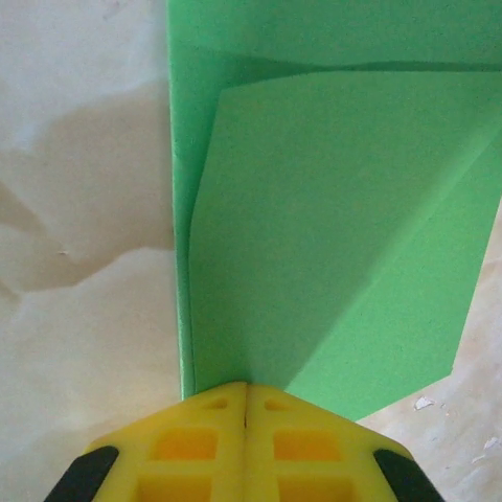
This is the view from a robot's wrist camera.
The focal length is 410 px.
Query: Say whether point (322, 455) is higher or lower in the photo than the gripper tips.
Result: In the photo, point (322, 455) appears lower than the gripper tips.
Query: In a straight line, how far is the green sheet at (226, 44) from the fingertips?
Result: It's 7.3 centimetres.
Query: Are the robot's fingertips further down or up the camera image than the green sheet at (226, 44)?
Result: In the camera image, the robot's fingertips appear further down.
